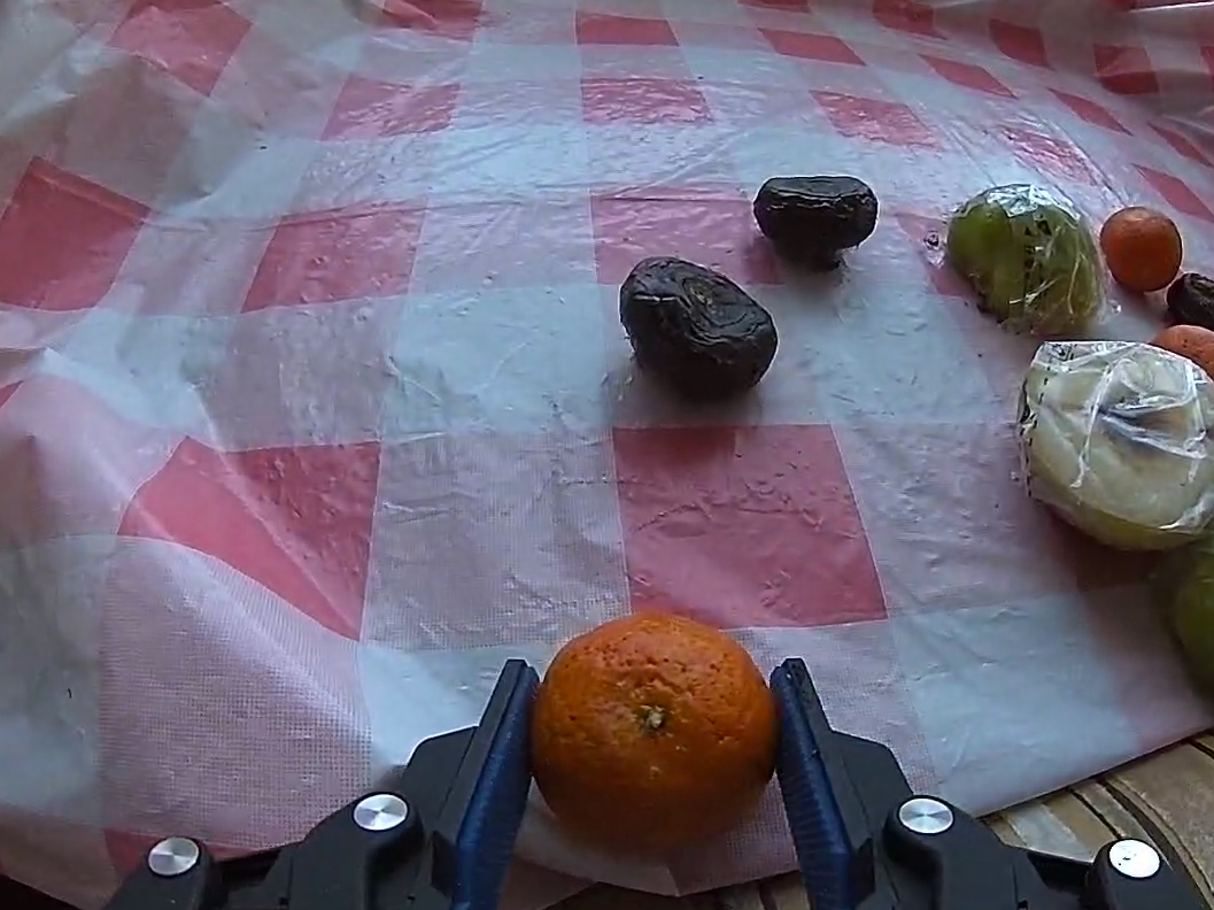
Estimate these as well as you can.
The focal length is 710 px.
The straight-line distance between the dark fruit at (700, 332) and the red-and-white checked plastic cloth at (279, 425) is 110 millimeters.
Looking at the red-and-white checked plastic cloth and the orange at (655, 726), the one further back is the red-and-white checked plastic cloth.
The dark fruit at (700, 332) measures 40 millimeters across.
